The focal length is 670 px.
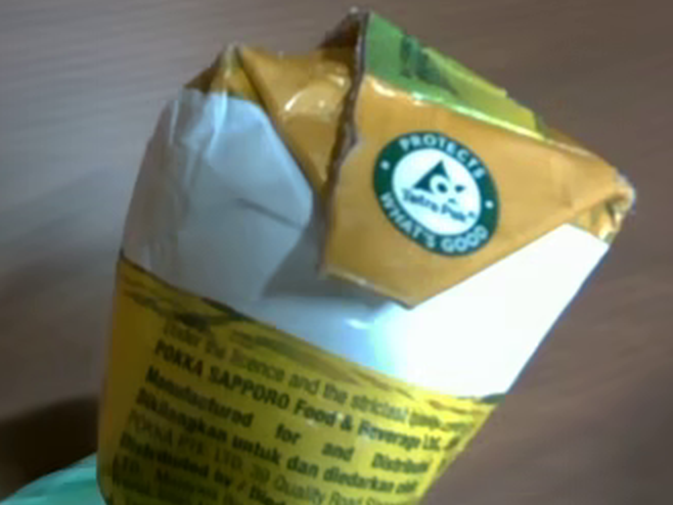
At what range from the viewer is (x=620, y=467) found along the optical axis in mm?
342

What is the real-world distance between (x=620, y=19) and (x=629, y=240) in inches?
4.33

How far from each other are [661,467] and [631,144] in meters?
0.163

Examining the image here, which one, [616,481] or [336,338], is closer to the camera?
[336,338]

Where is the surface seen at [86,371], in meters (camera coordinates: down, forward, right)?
(0.043, 0.231, -0.091)

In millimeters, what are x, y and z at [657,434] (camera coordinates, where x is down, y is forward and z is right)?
(92, 353, 159)

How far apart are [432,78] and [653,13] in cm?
35.5

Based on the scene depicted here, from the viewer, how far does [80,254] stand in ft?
0.760

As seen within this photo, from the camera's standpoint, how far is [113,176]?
0.782ft

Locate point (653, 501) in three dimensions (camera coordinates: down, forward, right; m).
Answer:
(0.125, 0.350, 0.156)

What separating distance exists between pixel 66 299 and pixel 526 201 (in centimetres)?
20.6

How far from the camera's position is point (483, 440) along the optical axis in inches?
12.05

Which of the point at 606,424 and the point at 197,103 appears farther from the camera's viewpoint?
the point at 606,424

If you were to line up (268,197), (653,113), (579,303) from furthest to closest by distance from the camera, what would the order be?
(653,113) → (579,303) → (268,197)

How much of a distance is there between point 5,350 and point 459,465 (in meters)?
0.197

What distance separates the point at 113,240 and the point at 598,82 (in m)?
0.248

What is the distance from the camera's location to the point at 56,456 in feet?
0.736

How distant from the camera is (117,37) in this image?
9.53 inches

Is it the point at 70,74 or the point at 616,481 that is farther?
the point at 616,481

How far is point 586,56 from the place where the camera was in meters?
0.343

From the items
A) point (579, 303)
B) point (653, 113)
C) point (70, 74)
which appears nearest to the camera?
point (70, 74)

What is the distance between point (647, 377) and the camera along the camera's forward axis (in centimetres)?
35.2

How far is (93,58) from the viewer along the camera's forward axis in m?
0.237
